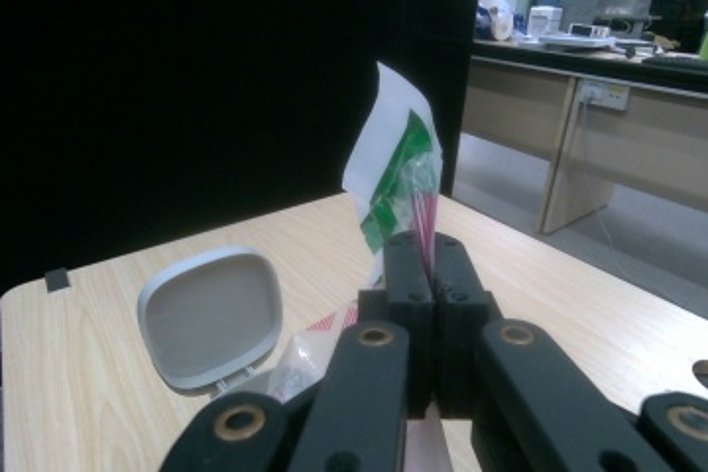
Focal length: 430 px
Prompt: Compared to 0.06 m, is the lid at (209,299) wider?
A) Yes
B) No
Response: A

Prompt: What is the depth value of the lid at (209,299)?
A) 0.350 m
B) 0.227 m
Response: B

